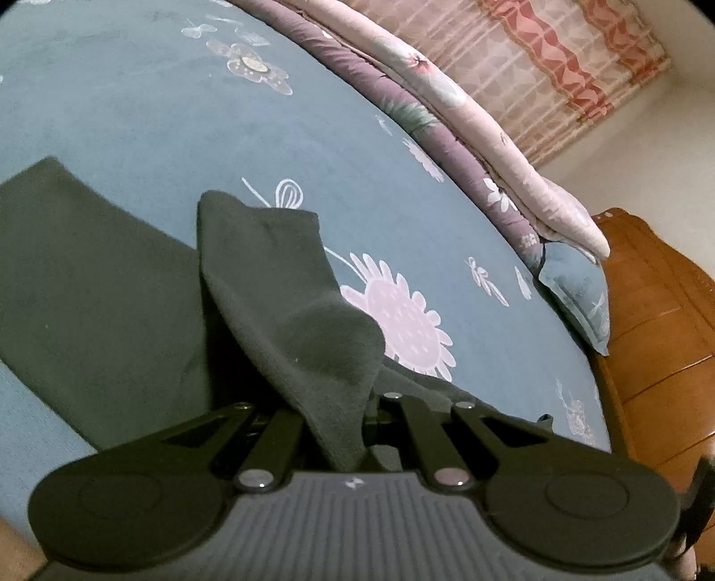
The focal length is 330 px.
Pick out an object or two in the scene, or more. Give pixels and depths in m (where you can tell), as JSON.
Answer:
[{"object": "dark green garment", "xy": [90, 286], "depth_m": 0.123}, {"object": "blue flowered bedsheet", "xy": [188, 121], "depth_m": 0.241}, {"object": "wooden headboard", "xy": [657, 340]}, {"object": "blue pillow", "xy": [577, 300], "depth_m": 0.862}, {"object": "pinched cloth", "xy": [286, 286]}]

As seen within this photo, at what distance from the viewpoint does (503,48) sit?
5.287ft

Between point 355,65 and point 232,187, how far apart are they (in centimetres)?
76.6

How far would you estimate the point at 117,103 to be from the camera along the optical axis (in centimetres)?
19.1

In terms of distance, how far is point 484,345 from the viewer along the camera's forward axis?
39.5 centimetres

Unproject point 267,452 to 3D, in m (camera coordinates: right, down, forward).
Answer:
(-0.020, 0.034, 0.069)

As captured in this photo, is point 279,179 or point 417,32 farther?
point 417,32

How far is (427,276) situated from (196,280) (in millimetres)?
279

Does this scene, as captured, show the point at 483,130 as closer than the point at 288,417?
No

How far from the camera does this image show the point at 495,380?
365 mm

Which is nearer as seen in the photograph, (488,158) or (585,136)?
(488,158)

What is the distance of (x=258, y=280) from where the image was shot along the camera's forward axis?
19.1 cm

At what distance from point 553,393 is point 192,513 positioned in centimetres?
61.7

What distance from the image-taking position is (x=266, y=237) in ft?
0.716

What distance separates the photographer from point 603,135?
5.778 ft

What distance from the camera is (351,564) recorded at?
0.122ft

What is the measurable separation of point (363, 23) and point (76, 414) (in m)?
1.042

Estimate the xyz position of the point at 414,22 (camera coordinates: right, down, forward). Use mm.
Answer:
(403, -1892, 1637)
